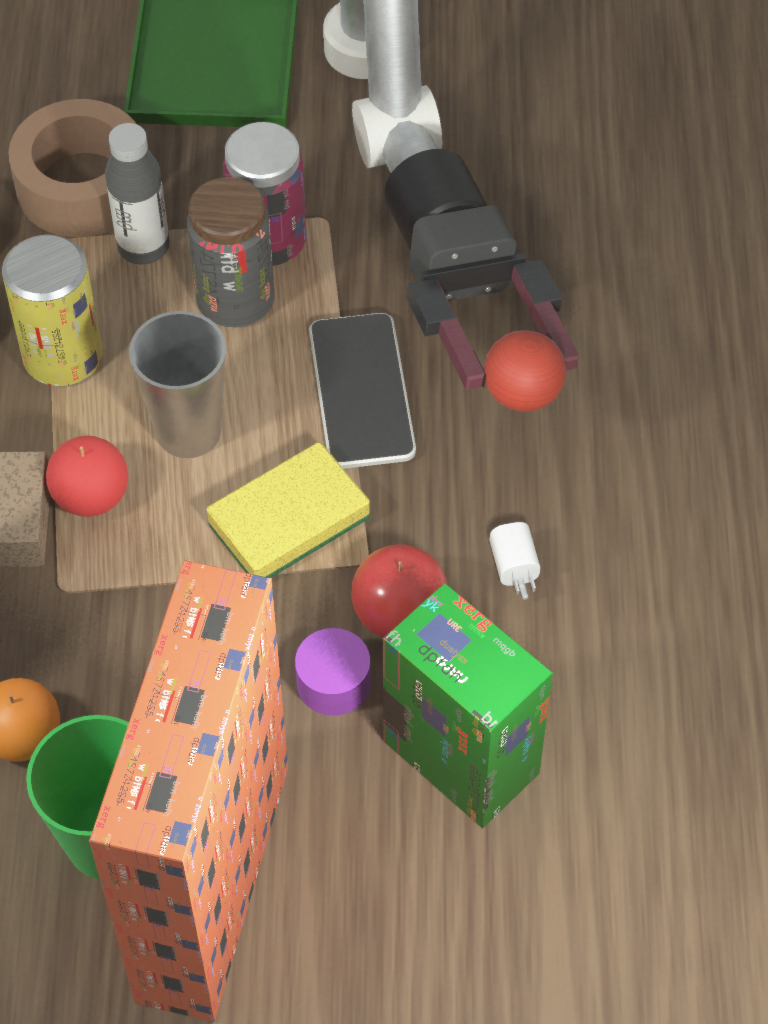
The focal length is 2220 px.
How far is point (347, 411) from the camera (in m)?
1.790
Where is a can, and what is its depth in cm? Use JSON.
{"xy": [53, 309], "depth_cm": 172.3}
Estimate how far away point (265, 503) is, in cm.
172.3
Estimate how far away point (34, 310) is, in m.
1.724
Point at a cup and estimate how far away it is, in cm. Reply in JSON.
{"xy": [181, 362], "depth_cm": 175.8}
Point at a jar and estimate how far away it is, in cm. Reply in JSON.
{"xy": [231, 252], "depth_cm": 175.6}
